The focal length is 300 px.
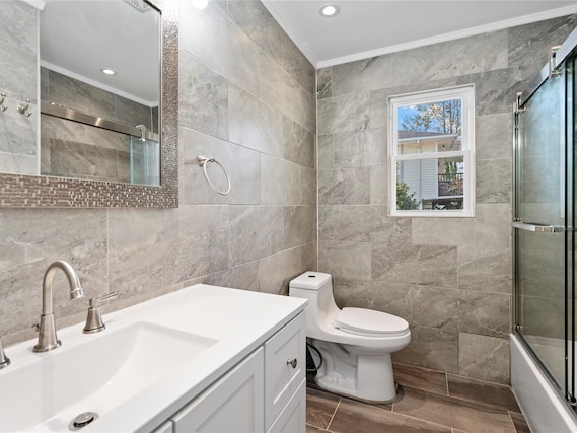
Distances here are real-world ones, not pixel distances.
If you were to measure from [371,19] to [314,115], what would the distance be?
0.80 m

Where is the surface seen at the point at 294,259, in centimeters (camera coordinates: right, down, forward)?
(5, 32, 222)

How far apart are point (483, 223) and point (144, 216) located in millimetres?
2188

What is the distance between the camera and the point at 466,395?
1.97 metres

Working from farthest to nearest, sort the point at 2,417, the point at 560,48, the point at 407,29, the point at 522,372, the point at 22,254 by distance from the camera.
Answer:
the point at 407,29 > the point at 522,372 > the point at 560,48 > the point at 22,254 > the point at 2,417

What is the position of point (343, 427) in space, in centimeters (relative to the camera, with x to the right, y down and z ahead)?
(31, 120, 170)

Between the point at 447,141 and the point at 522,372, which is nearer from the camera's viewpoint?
the point at 522,372

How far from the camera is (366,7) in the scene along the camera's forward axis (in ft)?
6.33

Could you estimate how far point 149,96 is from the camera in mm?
1106

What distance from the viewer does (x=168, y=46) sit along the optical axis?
116 centimetres

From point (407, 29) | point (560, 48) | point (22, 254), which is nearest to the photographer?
point (22, 254)

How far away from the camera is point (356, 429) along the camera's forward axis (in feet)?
5.52

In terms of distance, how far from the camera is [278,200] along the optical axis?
1.99m

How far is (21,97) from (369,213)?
2190 mm

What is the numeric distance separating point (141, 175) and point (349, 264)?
1.88 meters

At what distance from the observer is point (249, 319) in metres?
0.93

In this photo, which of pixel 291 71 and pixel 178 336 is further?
pixel 291 71

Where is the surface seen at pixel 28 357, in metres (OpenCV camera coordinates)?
(-0.60, 0.32, 0.68)

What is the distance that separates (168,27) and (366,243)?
6.48ft

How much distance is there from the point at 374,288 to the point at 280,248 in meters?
0.94

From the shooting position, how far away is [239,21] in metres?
1.61

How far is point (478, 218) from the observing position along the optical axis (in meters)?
2.16

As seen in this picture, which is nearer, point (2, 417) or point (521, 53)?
point (2, 417)
